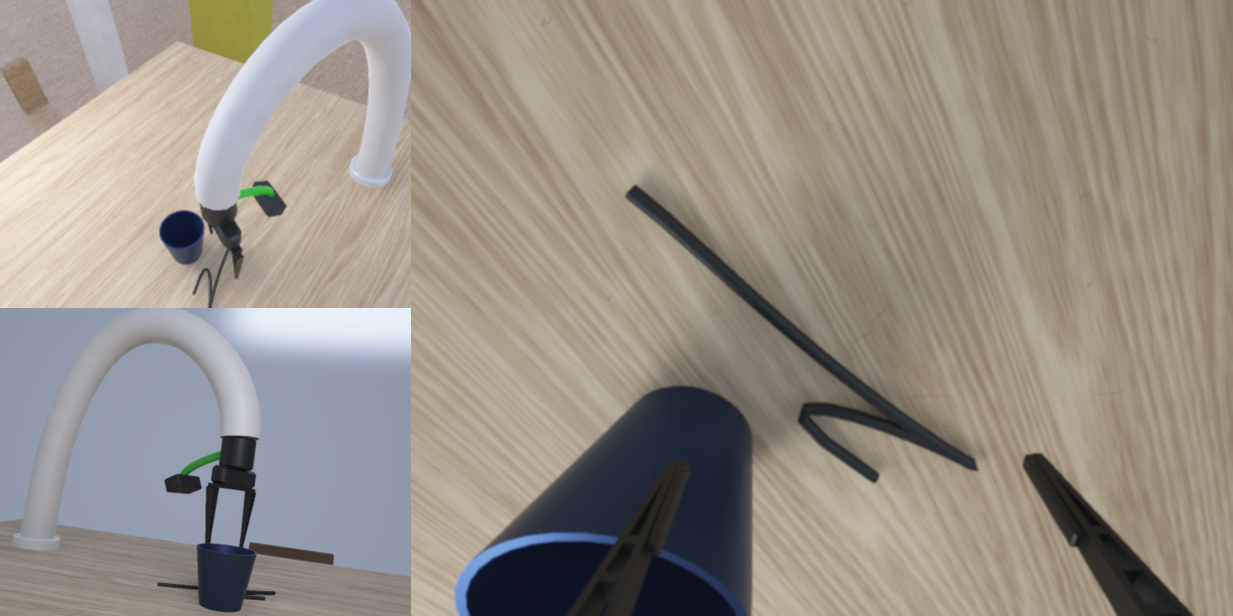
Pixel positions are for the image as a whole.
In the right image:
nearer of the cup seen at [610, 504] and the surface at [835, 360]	the cup seen at [610, 504]
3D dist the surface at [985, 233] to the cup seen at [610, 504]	6.0 in
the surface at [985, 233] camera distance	6.0 in
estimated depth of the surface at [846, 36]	4.9 in
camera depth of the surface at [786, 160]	5.5 in
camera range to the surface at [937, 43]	4.9 in
